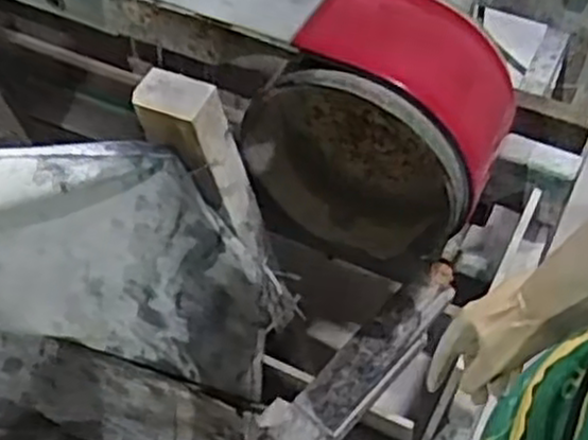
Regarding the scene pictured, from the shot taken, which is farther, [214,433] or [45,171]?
[214,433]

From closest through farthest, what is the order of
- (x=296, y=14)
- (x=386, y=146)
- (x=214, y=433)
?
(x=296, y=14)
(x=386, y=146)
(x=214, y=433)

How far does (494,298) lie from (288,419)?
425 millimetres

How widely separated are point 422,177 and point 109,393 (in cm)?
61.0

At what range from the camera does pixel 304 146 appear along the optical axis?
99.2 centimetres

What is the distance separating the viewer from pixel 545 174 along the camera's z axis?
42.07 inches

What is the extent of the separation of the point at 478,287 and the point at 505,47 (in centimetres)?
52.6

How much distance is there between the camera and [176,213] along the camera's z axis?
2.988 ft

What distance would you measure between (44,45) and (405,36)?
0.644 m

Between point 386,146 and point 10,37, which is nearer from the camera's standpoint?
point 386,146

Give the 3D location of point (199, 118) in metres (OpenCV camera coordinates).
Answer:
(-0.092, -0.098, 0.786)

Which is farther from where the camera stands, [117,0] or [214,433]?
[214,433]

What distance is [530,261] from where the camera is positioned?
1139mm

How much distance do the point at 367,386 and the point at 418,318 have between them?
10.9 cm

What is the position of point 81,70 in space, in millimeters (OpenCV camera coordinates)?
(-329, -231, 1260)

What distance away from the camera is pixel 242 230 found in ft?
3.086

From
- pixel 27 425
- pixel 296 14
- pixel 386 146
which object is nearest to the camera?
pixel 296 14

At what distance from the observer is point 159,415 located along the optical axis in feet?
4.071

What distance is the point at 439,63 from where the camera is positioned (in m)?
0.898

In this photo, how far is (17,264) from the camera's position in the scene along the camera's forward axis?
1031 mm

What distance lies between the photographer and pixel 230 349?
111.3 centimetres

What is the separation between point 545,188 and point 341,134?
300 millimetres

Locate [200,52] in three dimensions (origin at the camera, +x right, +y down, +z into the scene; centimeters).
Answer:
(-10.1, -18.0, 87.3)
